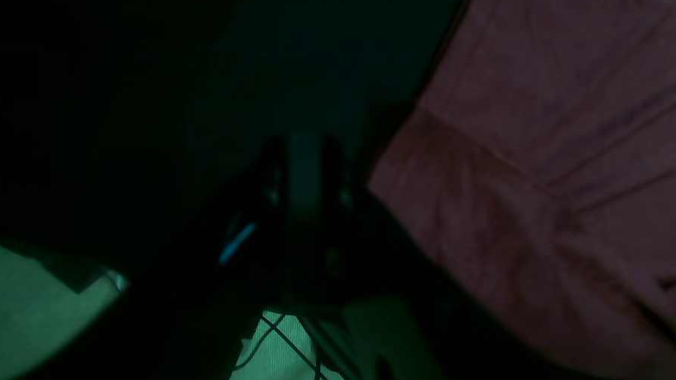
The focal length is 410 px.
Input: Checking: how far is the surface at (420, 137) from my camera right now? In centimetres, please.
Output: Around 20.8 cm
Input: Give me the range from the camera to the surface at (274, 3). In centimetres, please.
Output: Around 16.5 cm
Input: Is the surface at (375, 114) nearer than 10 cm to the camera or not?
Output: No
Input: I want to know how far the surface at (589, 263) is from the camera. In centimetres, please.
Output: Around 28.4 cm
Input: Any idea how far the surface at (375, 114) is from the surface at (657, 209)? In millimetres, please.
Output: Around 245 mm
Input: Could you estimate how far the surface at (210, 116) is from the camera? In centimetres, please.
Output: Around 16.2 cm
